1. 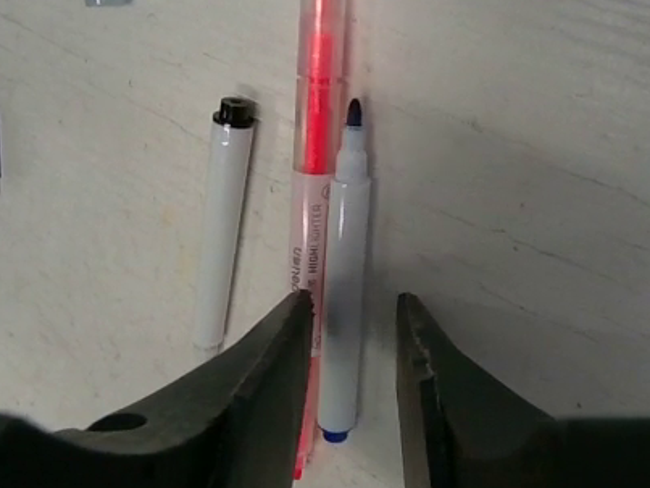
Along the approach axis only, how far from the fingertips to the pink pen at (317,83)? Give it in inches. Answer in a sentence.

I'd say 1.2 inches.

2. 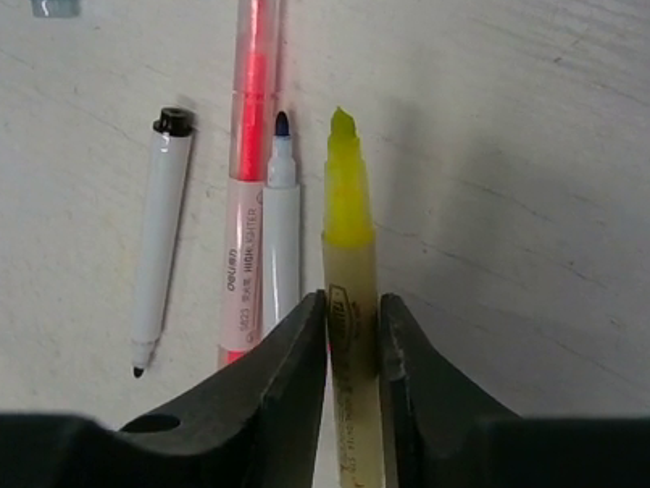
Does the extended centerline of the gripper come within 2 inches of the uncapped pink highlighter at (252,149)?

yes

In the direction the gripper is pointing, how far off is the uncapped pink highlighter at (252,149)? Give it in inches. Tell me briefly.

About 1.2 inches, forward only.

